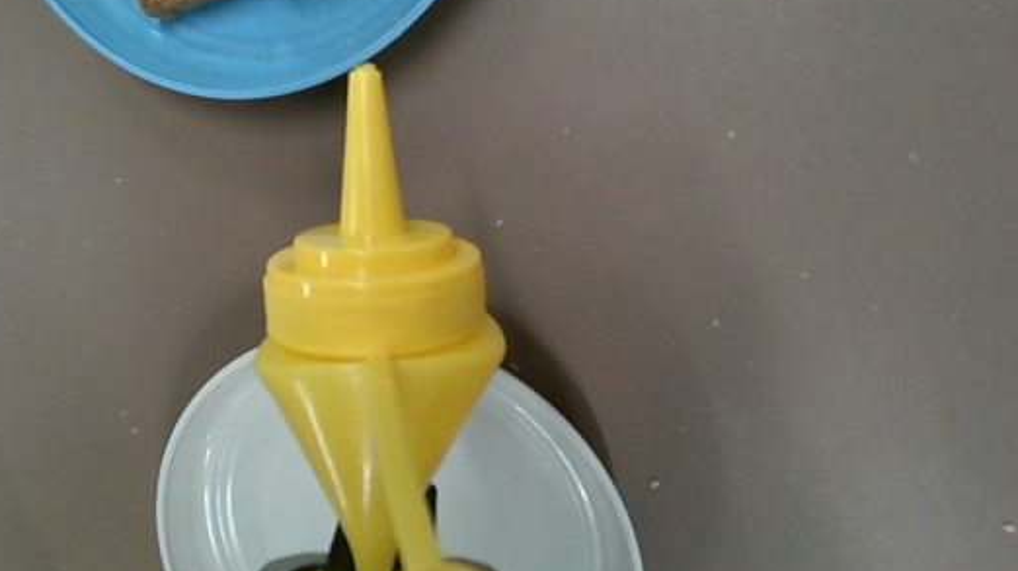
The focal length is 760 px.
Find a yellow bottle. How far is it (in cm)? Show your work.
Location: (383, 349)
Edge pixels: (269, 390), (477, 395)
Size in the image = √((477 − 269)² + (395 − 390)²) = 208 px
True size ≈ 3.7 cm
Distance from the camera = focal length × true size ÷ size in the image = 760 × 3.7 ÷ 208 = 13.5 cm
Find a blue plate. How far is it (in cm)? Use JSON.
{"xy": [287, 36], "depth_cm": 27.7}
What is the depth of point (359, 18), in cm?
26.6
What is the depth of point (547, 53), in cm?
26.1
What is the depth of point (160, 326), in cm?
32.8
